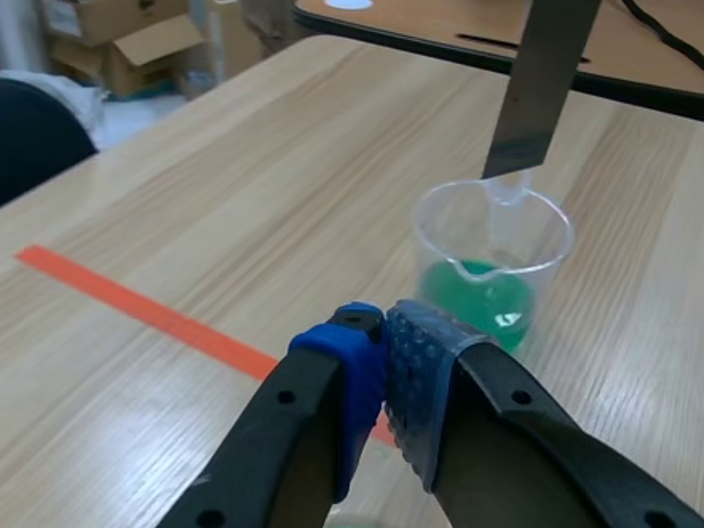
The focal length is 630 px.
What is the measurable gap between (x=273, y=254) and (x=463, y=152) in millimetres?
240

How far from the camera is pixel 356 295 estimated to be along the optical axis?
45.5cm

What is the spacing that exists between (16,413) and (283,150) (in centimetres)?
34.4

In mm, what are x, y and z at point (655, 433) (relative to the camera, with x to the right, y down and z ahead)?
(182, 102, 373)

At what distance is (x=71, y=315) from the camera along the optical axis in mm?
427

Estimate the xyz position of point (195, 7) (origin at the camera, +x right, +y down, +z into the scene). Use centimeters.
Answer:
(-65.8, -107.7, 267.9)

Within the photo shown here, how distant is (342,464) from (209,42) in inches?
102.14

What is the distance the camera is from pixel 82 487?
32.6cm

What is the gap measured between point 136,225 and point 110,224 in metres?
0.021

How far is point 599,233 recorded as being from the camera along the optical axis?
0.527 m

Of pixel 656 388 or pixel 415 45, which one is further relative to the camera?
pixel 415 45

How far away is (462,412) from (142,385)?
0.324m

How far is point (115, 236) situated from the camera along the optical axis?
1.627ft

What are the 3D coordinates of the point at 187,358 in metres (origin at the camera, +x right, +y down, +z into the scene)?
(-0.107, 0.061, 0.402)

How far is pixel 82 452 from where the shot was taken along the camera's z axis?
34.3 centimetres

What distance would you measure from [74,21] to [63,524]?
2421 millimetres

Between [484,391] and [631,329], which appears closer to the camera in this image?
[484,391]

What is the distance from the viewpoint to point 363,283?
1.529 feet

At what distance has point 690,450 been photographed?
0.364 metres

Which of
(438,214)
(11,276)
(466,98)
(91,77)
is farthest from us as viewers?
(91,77)

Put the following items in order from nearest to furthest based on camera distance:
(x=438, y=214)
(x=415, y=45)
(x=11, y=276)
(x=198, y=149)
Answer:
(x=438, y=214) < (x=11, y=276) < (x=198, y=149) < (x=415, y=45)

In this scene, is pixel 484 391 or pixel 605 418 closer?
pixel 484 391

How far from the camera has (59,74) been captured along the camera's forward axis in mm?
2544
